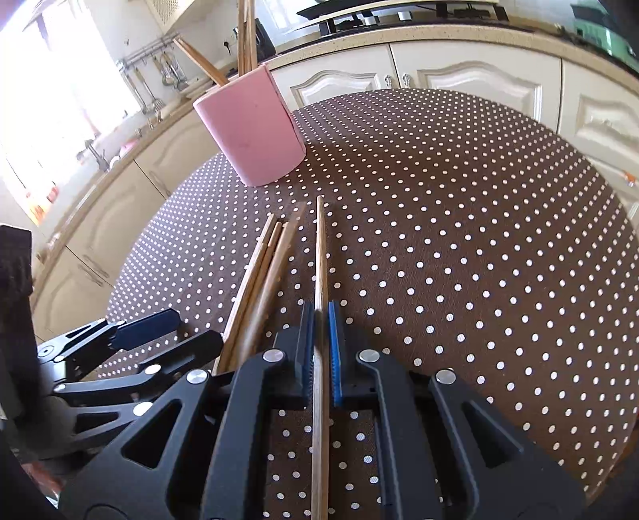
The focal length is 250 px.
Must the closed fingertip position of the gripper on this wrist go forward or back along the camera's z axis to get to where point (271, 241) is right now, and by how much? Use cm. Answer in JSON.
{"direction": "forward", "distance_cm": 5.1}

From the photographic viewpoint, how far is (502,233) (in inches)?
4.75

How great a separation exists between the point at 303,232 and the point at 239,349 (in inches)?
3.65

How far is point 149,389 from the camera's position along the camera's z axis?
0.246ft

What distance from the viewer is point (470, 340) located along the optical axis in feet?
0.31

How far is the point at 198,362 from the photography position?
0.11 metres

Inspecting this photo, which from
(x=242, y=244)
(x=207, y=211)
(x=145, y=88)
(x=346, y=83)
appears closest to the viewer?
(x=242, y=244)

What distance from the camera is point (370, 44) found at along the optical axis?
43.1 centimetres

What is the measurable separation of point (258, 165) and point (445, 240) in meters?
0.18

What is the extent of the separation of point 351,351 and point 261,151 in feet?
0.65

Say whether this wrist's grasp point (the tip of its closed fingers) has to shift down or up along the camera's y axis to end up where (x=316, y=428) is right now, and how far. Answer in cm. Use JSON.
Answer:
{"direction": "down", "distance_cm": 4.6}

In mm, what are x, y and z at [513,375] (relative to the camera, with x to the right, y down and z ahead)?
(88, 59, 75)

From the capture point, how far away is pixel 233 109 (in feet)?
0.59

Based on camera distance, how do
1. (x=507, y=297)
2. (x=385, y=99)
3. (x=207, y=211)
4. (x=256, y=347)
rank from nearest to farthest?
(x=507, y=297)
(x=256, y=347)
(x=207, y=211)
(x=385, y=99)

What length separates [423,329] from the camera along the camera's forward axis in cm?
10.9

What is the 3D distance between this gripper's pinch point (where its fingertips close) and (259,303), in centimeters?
4.2

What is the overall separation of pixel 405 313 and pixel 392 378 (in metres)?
0.06

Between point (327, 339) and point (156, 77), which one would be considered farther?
point (156, 77)

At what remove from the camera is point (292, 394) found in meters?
0.07

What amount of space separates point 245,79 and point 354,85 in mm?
512

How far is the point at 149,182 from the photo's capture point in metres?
0.77

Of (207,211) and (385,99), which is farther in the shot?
(385,99)

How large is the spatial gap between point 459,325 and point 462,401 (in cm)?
5.6

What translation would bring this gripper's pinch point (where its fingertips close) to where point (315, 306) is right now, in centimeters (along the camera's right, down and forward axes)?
(-0.4, -0.4, 0.1)

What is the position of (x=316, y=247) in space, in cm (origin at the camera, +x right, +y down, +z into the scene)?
(-0.3, 0.1, 15.7)

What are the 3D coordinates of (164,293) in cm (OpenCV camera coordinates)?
(-14.8, 4.4, 19.6)
